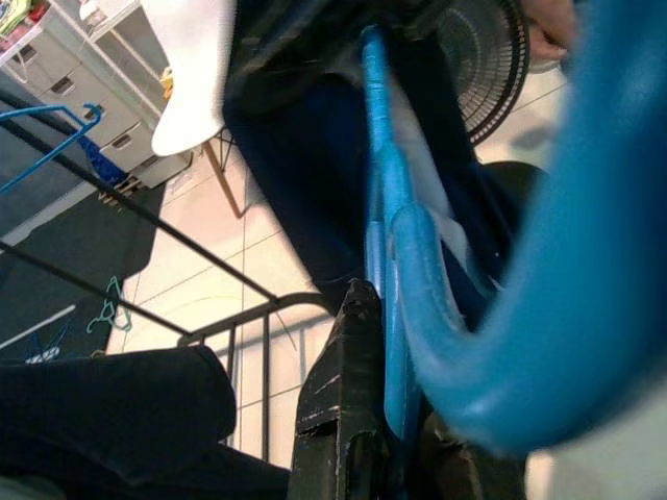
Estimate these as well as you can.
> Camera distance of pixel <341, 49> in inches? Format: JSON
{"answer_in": 4.7}
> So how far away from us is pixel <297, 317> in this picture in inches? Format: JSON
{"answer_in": 40.1}
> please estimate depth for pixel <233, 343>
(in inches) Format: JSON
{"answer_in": 41.6}
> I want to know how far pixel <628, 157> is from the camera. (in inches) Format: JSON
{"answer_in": 2.0}
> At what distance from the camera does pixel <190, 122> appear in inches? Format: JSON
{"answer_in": 43.3}
